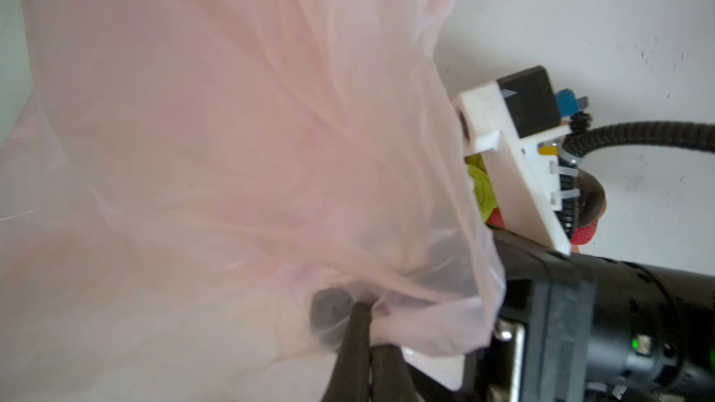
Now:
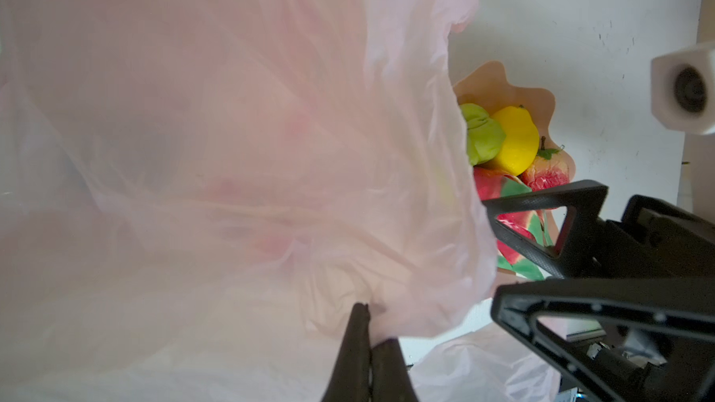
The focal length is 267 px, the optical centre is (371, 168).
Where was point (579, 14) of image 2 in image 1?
[619, 31]
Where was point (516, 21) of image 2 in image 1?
[547, 43]
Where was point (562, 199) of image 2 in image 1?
moved
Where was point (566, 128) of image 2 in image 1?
[598, 153]
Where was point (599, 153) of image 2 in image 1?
[635, 179]
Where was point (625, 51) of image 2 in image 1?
[671, 69]
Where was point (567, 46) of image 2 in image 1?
[603, 67]
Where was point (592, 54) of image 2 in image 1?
[632, 73]
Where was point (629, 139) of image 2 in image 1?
[671, 163]
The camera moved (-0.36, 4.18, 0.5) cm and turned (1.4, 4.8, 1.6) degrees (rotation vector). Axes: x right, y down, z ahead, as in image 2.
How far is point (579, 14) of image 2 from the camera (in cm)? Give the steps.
Same point in image 1: (619, 31)
Lens distortion: small, but non-square pixels can throw off triangulation
Estimated depth ≈ 44.1 cm
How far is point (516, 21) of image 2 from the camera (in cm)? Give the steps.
Same point in image 1: (547, 43)
Lens distortion: small, but non-square pixels can throw off triangulation
Estimated depth ≈ 39.7 cm
